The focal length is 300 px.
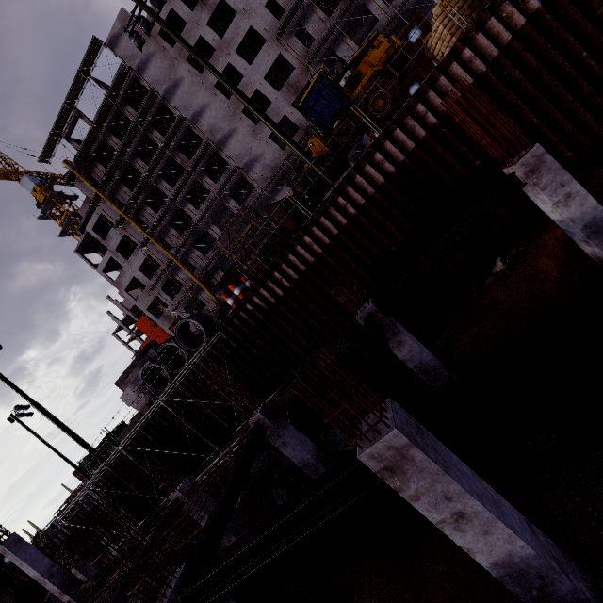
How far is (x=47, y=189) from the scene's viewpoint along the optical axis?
174 feet

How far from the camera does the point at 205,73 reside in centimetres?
3297

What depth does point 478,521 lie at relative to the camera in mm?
3480

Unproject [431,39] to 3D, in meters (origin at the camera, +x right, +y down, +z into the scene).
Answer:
(5.02, -10.16, 11.67)

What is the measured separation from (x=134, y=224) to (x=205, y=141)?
1311cm

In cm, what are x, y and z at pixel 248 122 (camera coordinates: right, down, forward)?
(-593, -1989, 3359)

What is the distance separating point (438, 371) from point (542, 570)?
5.00 metres

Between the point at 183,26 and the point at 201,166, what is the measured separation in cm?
1609

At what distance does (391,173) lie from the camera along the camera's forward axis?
11219 mm

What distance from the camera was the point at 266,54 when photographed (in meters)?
31.5

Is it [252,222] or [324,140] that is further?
[324,140]

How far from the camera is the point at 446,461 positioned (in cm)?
362

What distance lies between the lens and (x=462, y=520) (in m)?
3.51

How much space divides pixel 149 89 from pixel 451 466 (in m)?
44.7

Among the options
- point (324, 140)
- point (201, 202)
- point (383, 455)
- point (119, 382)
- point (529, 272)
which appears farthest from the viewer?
point (201, 202)

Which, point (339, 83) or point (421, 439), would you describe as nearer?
point (421, 439)

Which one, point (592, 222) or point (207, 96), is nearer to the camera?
point (592, 222)

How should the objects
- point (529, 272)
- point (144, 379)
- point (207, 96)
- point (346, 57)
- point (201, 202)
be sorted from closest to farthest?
point (529, 272) → point (144, 379) → point (346, 57) → point (207, 96) → point (201, 202)

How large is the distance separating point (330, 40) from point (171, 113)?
20.7 meters

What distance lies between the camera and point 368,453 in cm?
348

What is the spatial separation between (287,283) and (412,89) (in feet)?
69.3

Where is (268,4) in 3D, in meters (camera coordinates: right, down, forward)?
(-3.51, -31.16, 31.61)

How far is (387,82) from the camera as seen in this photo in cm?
1206
